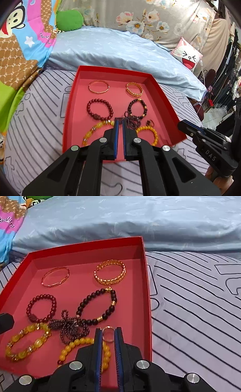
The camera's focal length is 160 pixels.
[request] how far away is pixel x=9, y=361 from pixel x=154, y=379
A: 22.4 cm B: 15.3 cm
[reply] A: 22.4 cm
[request] which one closer to camera, pixel x=154, y=379 or pixel x=46, y=268?
A: pixel x=46, y=268 B: pixel x=154, y=379
[reply] B: pixel x=154, y=379
[request] Tell me how far into the scene pixel x=174, y=284 sits, measured from the camera.
A: 25.1 cm B: 11.5 cm C: 5.2 cm D: 2.4 cm
[reply] A: 25.1 cm
[request] How far is pixel x=197, y=296 from me, looking through this camera?
A: 11.1 cm B: 22.7 cm
[reply] B: 22.7 cm
[request] Looking at this photo, what's the depth of pixel x=159, y=347?
A: 8.8 cm B: 18.5 cm C: 4.2 cm D: 2.0 cm
[reply] B: 18.5 cm
